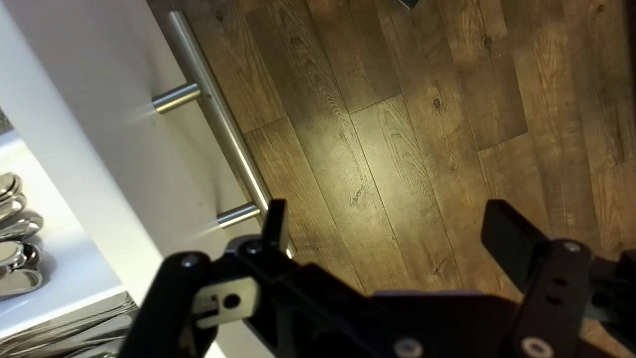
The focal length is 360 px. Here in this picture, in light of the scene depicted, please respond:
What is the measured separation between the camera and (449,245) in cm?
111.4

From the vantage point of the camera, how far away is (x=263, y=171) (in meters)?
1.00

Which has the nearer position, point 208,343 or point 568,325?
point 568,325

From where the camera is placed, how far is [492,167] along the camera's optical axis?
1045mm

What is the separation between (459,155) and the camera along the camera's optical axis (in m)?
1.03

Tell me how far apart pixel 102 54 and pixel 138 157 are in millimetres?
48

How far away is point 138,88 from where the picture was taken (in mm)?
182

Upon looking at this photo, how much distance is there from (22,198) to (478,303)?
261 millimetres

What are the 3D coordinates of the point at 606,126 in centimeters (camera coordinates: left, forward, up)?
(-81.1, 103.3, 15.2)

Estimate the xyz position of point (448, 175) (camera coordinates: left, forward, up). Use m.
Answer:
(-0.366, 1.042, 0.012)

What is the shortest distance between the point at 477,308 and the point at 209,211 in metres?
0.16

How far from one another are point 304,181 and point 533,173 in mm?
665

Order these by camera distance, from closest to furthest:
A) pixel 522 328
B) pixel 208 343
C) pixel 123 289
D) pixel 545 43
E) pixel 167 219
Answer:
pixel 522 328 < pixel 208 343 < pixel 167 219 < pixel 123 289 < pixel 545 43

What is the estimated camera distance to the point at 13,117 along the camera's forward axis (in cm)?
12.1

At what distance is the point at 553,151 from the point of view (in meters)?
1.04

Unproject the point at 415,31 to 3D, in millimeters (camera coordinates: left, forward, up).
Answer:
(-239, 915, 373)

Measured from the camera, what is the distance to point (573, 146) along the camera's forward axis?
104.3 cm

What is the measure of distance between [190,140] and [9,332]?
0.15 metres

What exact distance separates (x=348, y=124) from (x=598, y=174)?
2.508ft

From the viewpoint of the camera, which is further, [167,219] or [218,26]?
[218,26]

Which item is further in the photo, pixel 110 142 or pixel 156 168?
pixel 156 168

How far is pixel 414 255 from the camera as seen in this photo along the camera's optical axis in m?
1.11

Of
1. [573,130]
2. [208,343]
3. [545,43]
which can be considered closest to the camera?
[208,343]
